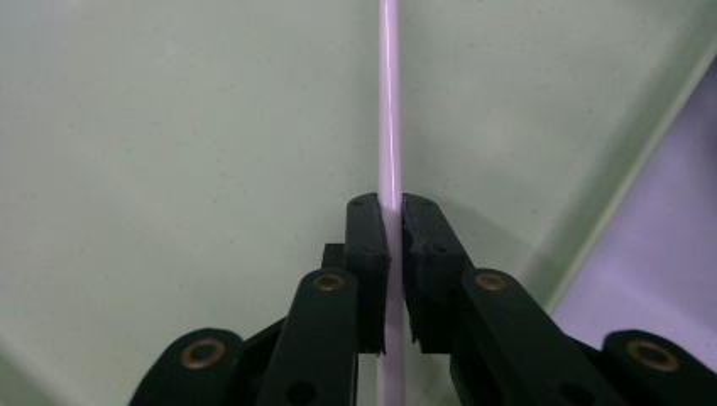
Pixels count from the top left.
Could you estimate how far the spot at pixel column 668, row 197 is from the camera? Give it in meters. Roughly 0.109 meters.
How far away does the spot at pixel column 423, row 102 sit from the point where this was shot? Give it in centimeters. That's 11.9 centimeters.
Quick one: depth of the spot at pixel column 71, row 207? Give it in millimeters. Maybe 132 millimeters.
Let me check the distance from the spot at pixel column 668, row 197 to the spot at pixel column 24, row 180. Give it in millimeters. I get 220 millimeters.
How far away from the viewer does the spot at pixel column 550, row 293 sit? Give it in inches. Depth: 4.0 inches.
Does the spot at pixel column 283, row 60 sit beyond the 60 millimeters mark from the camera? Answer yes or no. Yes
